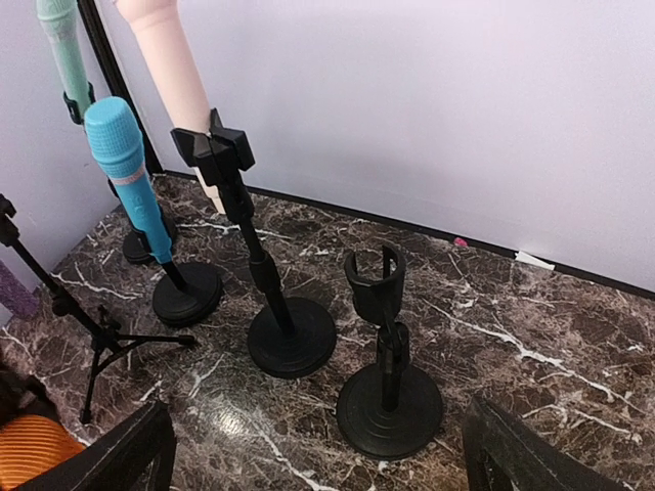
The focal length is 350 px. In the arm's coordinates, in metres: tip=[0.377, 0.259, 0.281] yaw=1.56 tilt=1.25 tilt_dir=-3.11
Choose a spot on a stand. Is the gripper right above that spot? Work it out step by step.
Stand: pixel (292, 335)
Going straight down, the gripper lands: below the picture
Error right in the picture ≈ -0.065 m
Error up in the picture ≈ 0.185 m
Picture right, in the arm's axes = (cos(yaw), sin(yaw)) = (cos(1.56), sin(1.56)) = (0.011, 1.000)
Picture up, in the arm's axes = (-sin(yaw), cos(yaw)) = (-1.000, 0.011)
Move = error right × picture right + error up × picture up = -0.065 × (0.011, 1.000) + 0.185 × (-1.000, 0.011) = (-0.186, -0.063) m
Goal = tip + move = (0.377, 0.259) + (-0.186, -0.063) = (0.191, 0.196) m
Length of the move = √((-0.186)² + (-0.063)²) = 0.196 m
Lined up (within 0.02 m)? 0.196 ≥ 0.02, so no
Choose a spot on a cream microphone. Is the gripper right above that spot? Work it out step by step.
Cream microphone: pixel (154, 19)
Going straight down, the gripper lands: below the picture
Error right in the picture ≈ -0.100 m
Error up in the picture ≈ 0.209 m
Picture right, in the arm's axes = (cos(yaw), sin(yaw)) = (cos(1.56), sin(1.56)) = (0.011, 1.000)
Picture up, in the arm's axes = (-sin(yaw), cos(yaw)) = (-1.000, 0.011)
Move = error right × picture right + error up × picture up = -0.100 × (0.011, 1.000) + 0.209 × (-1.000, 0.011) = (-0.210, -0.098) m
Goal = tip + move = (0.377, 0.259) + (-0.210, -0.098) = (0.167, 0.161) m
Length of the move = √((-0.210)² + (-0.098)²) = 0.232 m
Lined up (within 0.02 m)? 0.232 ≥ 0.02, so no
